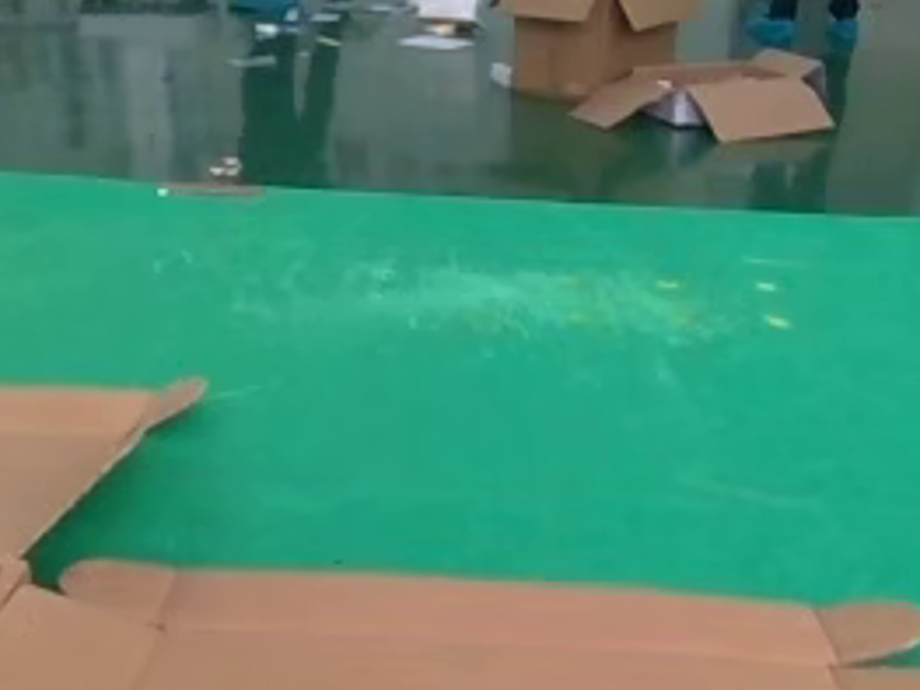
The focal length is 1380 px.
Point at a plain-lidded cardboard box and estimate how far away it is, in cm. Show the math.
Location: (592, 26)
Edges: (515, 28), (680, 28)
Apparent size = 680 - 515 = 165 px
True size: about 45.8 cm
Distance = focal length * true size / apparent size = 1380 * 45.8 / 165 = 383.1 cm
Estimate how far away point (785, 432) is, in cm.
63.4
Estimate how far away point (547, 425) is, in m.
0.637
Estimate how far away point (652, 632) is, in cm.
47.4
